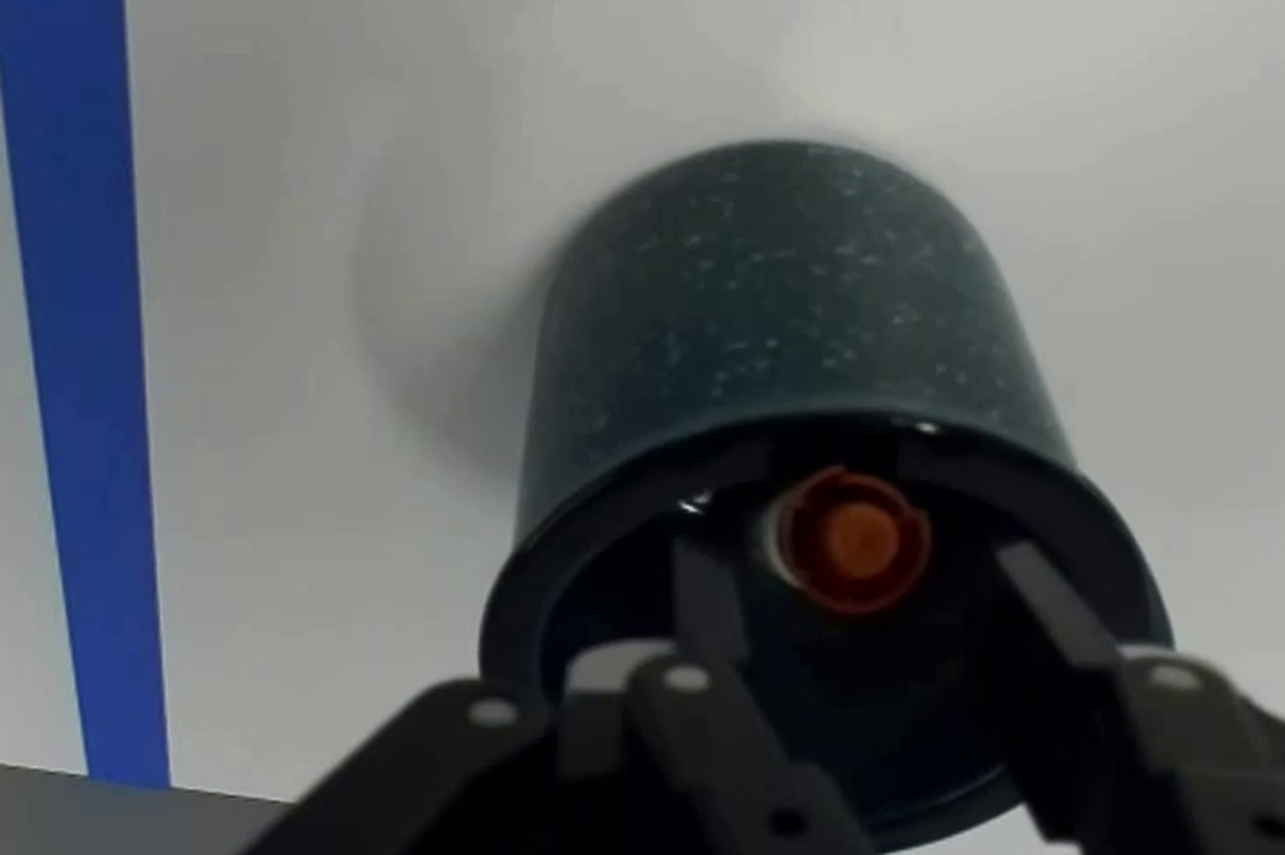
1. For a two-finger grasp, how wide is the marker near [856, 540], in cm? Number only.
2.0
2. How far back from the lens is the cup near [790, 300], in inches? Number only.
7.7
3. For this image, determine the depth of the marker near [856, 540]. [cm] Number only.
16.0
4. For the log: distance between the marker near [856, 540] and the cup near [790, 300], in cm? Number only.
4.9
